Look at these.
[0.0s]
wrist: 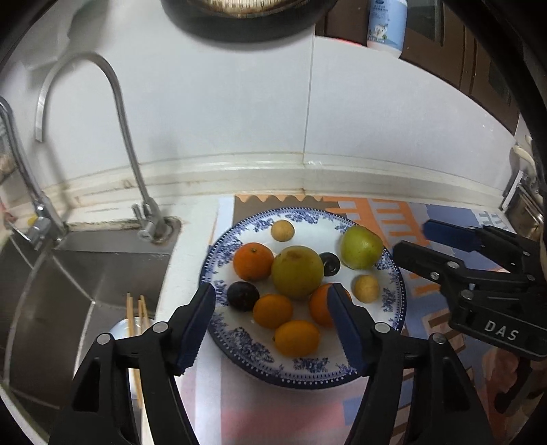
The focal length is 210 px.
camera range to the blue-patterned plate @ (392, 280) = 7.9 inches.
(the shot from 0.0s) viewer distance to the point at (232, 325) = 6.7 inches.
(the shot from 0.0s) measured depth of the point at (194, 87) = 8.7 inches.
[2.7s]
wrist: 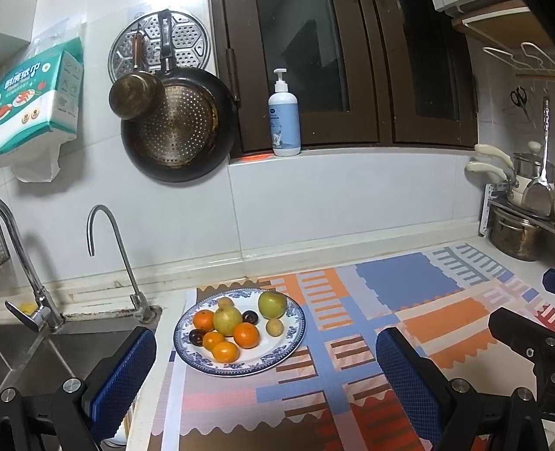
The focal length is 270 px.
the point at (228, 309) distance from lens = 15.6 inches.
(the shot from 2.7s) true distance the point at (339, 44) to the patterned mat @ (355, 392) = 27.4 inches.
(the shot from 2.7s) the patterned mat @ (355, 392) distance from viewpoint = 11.0 inches.
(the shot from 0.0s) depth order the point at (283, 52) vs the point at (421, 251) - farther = The point at (283, 52).
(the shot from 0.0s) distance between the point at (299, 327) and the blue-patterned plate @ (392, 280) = 4.9 inches.
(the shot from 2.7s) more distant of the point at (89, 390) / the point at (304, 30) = The point at (304, 30).
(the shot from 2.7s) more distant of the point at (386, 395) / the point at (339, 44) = The point at (339, 44).
